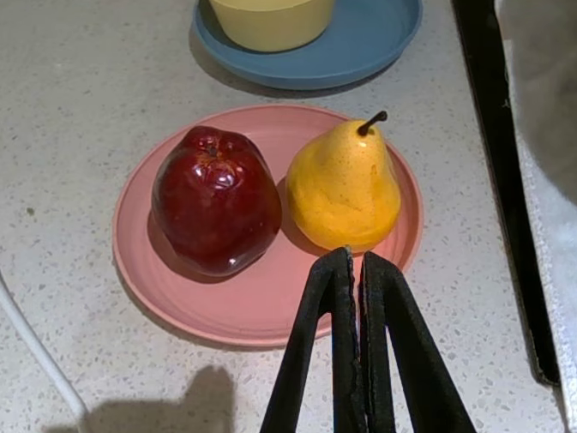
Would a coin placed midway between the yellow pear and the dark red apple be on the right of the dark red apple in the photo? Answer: Yes
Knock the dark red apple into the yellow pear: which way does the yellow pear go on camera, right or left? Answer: Right
